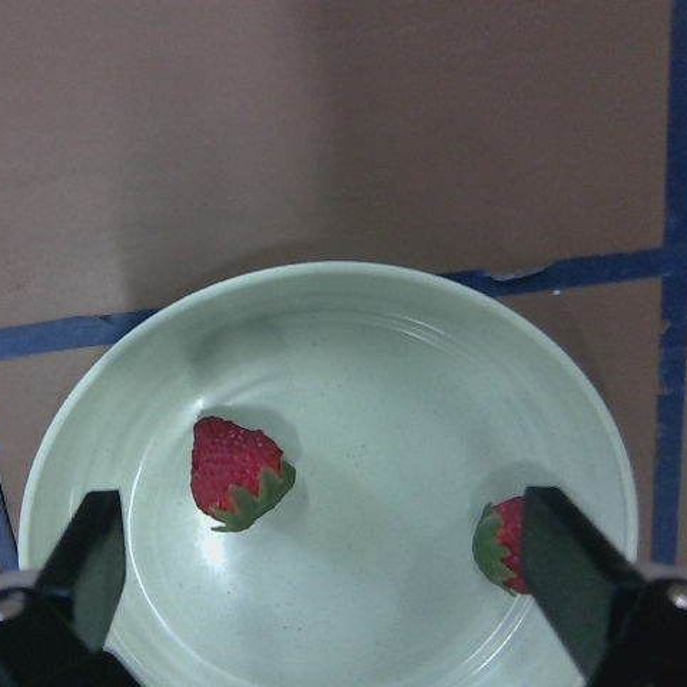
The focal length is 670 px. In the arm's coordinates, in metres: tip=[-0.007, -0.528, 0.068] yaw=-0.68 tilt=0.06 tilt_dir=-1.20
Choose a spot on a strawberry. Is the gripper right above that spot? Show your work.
Strawberry: pixel (241, 475)
Spot straight below the gripper: (302, 415)
Error right in the image ≈ -0.020 m
Error up in the image ≈ -0.010 m
Image right, in the arm's axes = (cos(yaw), sin(yaw)) = (cos(-0.68), sin(-0.68)) = (0.778, -0.629)
Image up, in the arm's axes = (-sin(yaw), cos(yaw)) = (0.629, 0.778)
Move = error right × image right + error up × image up = -0.020 × (0.778, -0.629) + (-0.010) × (0.629, 0.778) = (-0.022, 0.005) m
Target = tip + move = (-0.007, -0.528) + (-0.022, 0.005) = (-0.029, -0.523) m
Distance to move = √((-0.022)² + 0.005²) = 0.023 m
Lined up (within 0.02 m)? 0.023 ≥ 0.02, so no
